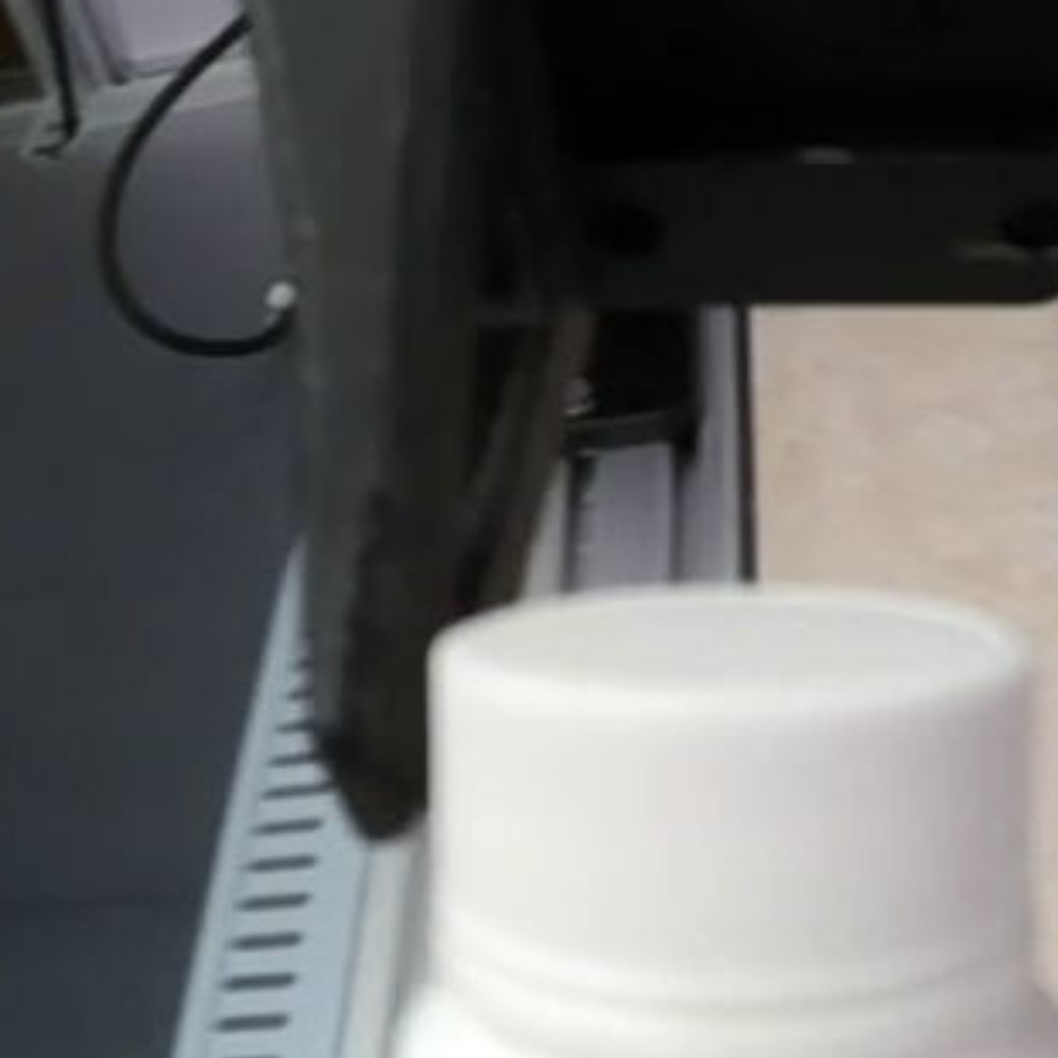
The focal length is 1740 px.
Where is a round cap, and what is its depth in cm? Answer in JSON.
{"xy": [718, 796], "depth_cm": 6.7}
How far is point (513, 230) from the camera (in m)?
0.140
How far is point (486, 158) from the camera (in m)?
0.127
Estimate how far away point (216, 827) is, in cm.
41.1
